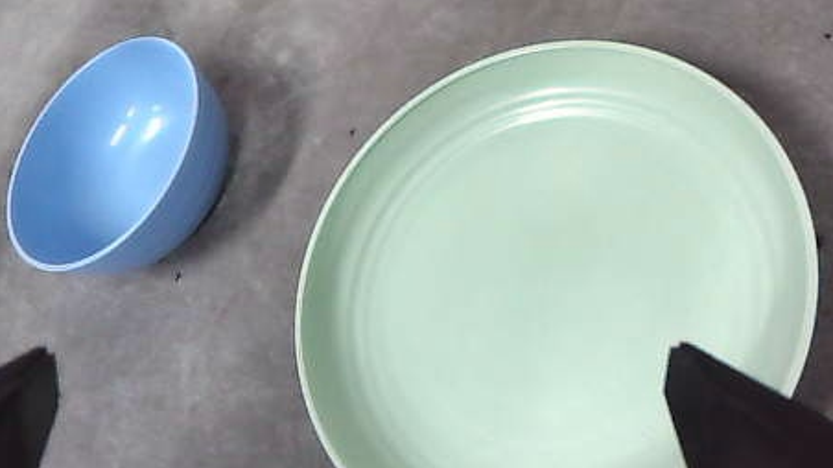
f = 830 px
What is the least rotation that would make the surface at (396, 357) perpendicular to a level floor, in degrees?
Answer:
80
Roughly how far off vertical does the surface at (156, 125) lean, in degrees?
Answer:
60
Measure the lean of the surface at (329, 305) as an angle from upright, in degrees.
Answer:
27
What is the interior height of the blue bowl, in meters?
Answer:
0.05
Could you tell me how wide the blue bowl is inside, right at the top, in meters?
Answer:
0.13
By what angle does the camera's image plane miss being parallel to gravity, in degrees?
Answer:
54
